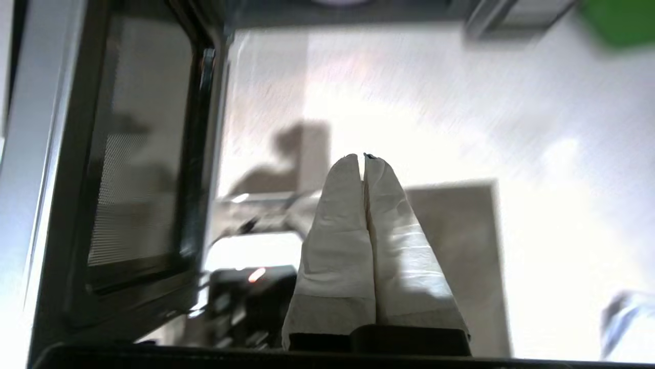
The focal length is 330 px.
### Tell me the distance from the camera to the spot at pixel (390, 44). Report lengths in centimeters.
~48.7 centimetres

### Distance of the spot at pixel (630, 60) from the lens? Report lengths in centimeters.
~47.1 centimetres

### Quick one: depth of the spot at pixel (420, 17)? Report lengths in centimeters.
~45.7 centimetres

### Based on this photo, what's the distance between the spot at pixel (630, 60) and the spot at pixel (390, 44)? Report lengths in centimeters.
~34.7 centimetres

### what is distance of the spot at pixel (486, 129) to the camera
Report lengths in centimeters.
~47.0 centimetres

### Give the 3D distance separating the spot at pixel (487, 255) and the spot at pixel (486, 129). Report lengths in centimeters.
~17.8 centimetres

